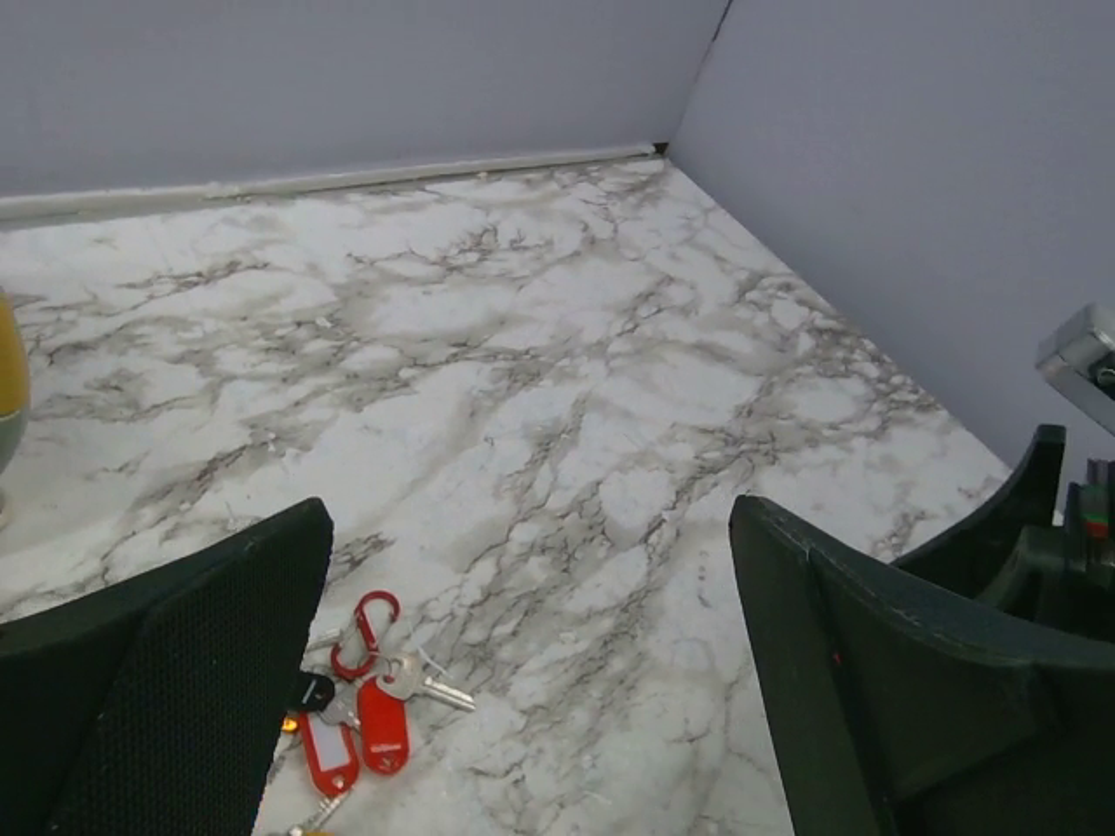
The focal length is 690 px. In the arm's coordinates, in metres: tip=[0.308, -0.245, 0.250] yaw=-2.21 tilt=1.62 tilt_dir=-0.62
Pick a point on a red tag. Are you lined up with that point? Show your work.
Red tag: pixel (380, 713)
Going straight down, the gripper lands at: (390, 798)
Error right in the image ≈ -0.011 m
Error up in the image ≈ 0.037 m
Image right, in the arm's axes = (cos(yaw), sin(yaw)) = (cos(-2.21), sin(-2.21)) = (-0.597, -0.803)
Image up, in the arm's axes = (-sin(yaw), cos(yaw)) = (0.803, -0.597)
Move = error right × image right + error up × image up = -0.011 × (-0.597, -0.803) + 0.037 × (0.803, -0.597) = (0.036, -0.013) m
New position = tip + move = (0.308, -0.245) + (0.036, -0.013) = (0.344, -0.258) m
Length of the move = √(0.036² + (-0.013)²) = 0.038 m
Lined up (within 0.02 m)? 0.038 ≥ 0.02, so no
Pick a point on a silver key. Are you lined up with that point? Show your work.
Silver key: pixel (405, 680)
Going straight down, the gripper lands at: (390, 798)
Error right in the image ≈ -0.001 m
Error up in the image ≈ 0.055 m
Image right, in the arm's axes = (cos(yaw), sin(yaw)) = (cos(-2.21), sin(-2.21)) = (-0.597, -0.803)
Image up, in the arm's axes = (-sin(yaw), cos(yaw)) = (0.803, -0.597)
Move = error right × image right + error up × image up = -0.001 × (-0.597, -0.803) + 0.055 × (0.803, -0.597) = (0.045, -0.032) m
New position = tip + move = (0.308, -0.245) + (0.045, -0.032) = (0.353, -0.277) m
Length of the move = √(0.045² + (-0.032)²) = 0.055 m
Lined up (within 0.02 m)? 0.055 ≥ 0.02, so no
